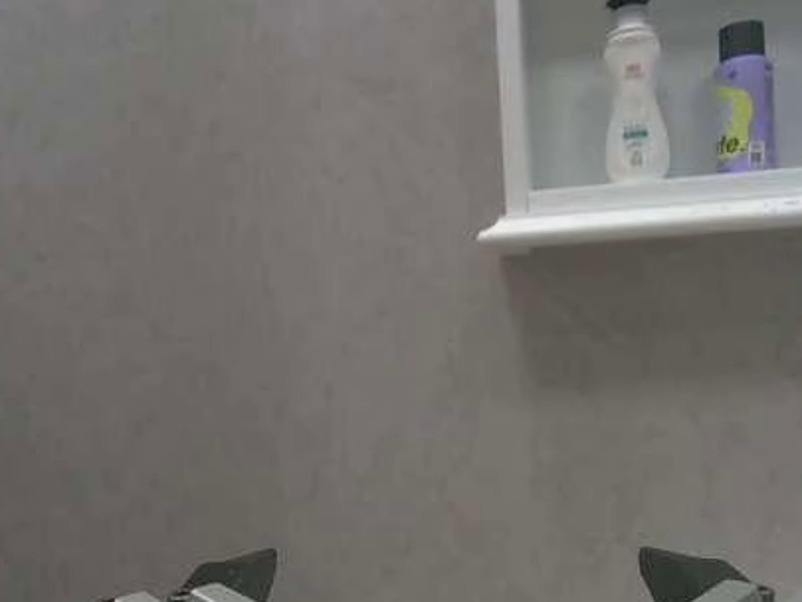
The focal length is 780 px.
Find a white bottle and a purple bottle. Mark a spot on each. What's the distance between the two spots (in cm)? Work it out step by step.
White bottle: at (638, 147), depth ≈ 59.6 cm
Purple bottle: at (743, 76), depth ≈ 59.3 cm
Gap across the image ≈ 9.8 cm
Depth gap = 59.6 − 59.3 = 0.3 cm
Total distance = √(gap across the image² + depth gap²) = √(9.8² + 0.3²) = 9.8 cm
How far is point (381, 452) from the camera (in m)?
0.749
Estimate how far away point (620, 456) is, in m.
0.698
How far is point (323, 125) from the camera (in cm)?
72.9
